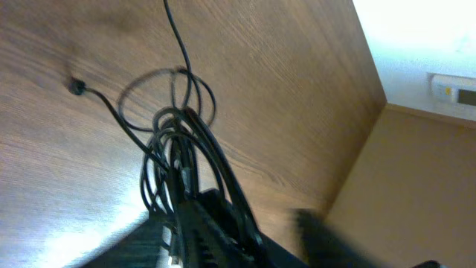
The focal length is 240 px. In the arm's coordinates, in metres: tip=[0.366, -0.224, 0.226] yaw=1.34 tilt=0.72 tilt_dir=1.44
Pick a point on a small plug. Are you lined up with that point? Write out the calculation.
Small plug: at (76, 85)
Going straight down, the gripper lands at: (94, 102)
Offset right in the image ≈ -0.013 m
Offset up in the image ≈ 0.020 m
Image right, in the arm's axes = (cos(yaw), sin(yaw)) = (cos(1.34), sin(1.34)) = (0.229, 0.973)
Image up, in the arm's axes = (-sin(yaw), cos(yaw)) = (-0.973, 0.229)
Move = offset right × image right + offset up × image up = -0.013 × (0.229, 0.973) + 0.020 × (-0.973, 0.229) = (-0.022, -0.008) m
Goal = tip + move = (0.366, -0.224) + (-0.022, -0.008) = (0.344, -0.232) m
Length of the move = √((-0.022)² + (-0.008)²) = 0.023 m
Lined up (within 0.02 m)? 0.023 ≥ 0.02, so no
